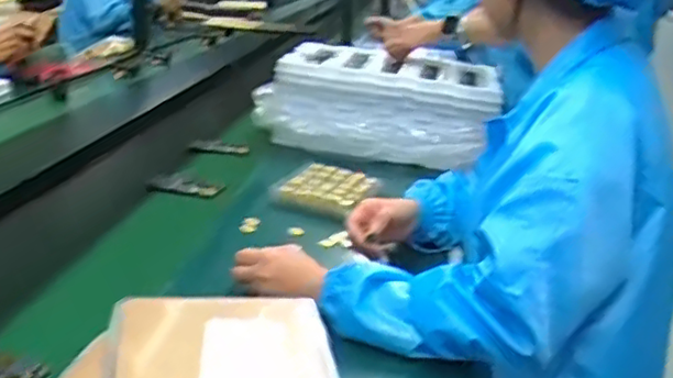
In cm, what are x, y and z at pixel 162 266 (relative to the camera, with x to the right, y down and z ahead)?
(-23.6, 10.5, 94.1)

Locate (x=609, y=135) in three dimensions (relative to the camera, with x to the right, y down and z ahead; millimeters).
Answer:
(286, -56, 726)

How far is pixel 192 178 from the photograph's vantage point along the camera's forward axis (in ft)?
4.058

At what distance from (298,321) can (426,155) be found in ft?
3.093

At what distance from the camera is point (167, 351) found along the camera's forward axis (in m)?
0.452

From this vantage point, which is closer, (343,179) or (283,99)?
(343,179)

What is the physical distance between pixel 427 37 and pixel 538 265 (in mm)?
834

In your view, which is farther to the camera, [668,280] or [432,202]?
[432,202]

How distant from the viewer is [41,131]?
1.768 m

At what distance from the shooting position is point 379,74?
1.339m

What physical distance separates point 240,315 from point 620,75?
0.523m

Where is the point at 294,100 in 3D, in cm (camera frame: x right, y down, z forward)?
(-8.2, -17.2, 135.0)

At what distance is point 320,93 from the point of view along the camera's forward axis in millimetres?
1350

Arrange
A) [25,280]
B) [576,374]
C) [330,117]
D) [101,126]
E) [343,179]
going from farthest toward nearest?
[101,126] → [25,280] → [330,117] → [343,179] → [576,374]

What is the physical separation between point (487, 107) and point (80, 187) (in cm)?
107.0

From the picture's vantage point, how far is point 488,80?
1.433m

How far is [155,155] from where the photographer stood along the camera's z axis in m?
2.136

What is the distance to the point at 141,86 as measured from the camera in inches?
83.08

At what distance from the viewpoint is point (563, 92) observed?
773 mm

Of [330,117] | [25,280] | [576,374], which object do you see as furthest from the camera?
[25,280]

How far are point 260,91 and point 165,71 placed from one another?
86.3 centimetres

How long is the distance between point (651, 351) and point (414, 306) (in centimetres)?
30.0

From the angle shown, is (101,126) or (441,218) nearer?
(441,218)
